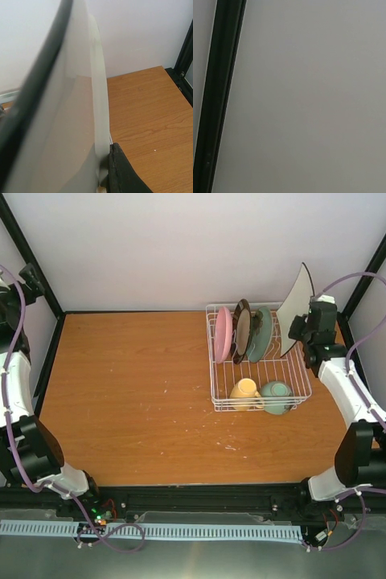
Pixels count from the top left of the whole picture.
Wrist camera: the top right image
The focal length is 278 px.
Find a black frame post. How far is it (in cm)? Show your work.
Location: (222, 84)
Opposite edges: (204, 87), (228, 91)
Apparent size = √((228 − 204)² + (91 − 87)²) = 24 px
Actual size ≈ 3.7 cm
Distance = focal length × actual size ÷ apparent size = 278 × 3.7 ÷ 24 = 42.9 cm
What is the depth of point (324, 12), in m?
0.38
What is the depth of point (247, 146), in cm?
47.0
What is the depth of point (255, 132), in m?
0.46
